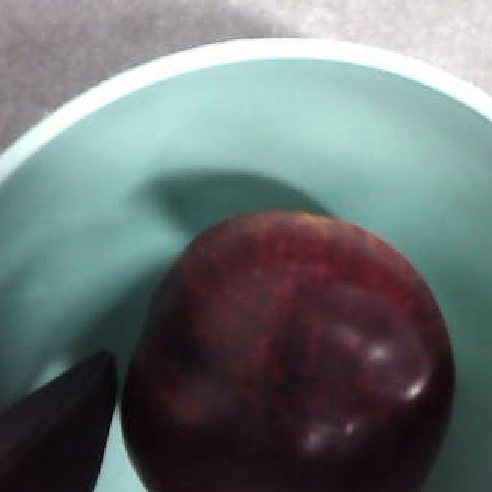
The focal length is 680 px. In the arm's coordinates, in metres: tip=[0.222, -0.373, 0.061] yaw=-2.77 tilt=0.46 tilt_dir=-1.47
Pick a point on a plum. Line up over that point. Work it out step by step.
Plum: at (289, 393)
Going straight down, the gripper lands at: (317, 366)
Offset right in the image ≈ -0.008 m
Offset up in the image ≈ 0.000 m
Image right, in the arm's axes = (cos(yaw), sin(yaw)) = (cos(-2.77), sin(-2.77)) = (-0.932, -0.363)
Image up, in the arm's axes = (-sin(yaw), cos(yaw)) = (0.363, -0.932)
Move = offset right × image right + offset up × image up = -0.008 × (-0.932, -0.363) + 0.000 × (0.363, -0.932) = (0.007, 0.003) m
New position = tip + move = (0.222, -0.373) + (0.007, 0.003) = (0.229, -0.370) m
Distance to move = √(0.007² + 0.003²) = 0.008 m
Lined up before the move (within 0.02 m)? 0.008 < 0.02, so yes
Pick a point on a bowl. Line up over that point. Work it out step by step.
Bowl: at (36, 275)
Going straight down, the gripper lands at: (317, 366)
Offset right in the image ≈ -0.050 m
Offset up in the image ≈ 0.017 m
Image right, in the arm's axes = (cos(yaw), sin(yaw)) = (cos(-2.77), sin(-2.77)) = (-0.932, -0.363)
Image up, in the arm's axes = (-sin(yaw), cos(yaw)) = (0.363, -0.932)
Move = offset right × image right + offset up × image up = -0.050 × (-0.932, -0.363) + 0.017 × (0.363, -0.932) = (0.053, 0.002) m
New position = tip + move = (0.222, -0.373) + (0.053, 0.002) = (0.275, -0.371) m
Distance to move = √(0.053² + 0.002²) = 0.053 m
Lined up before the move (within 0.02 m)? 0.053 ≥ 0.02, so no
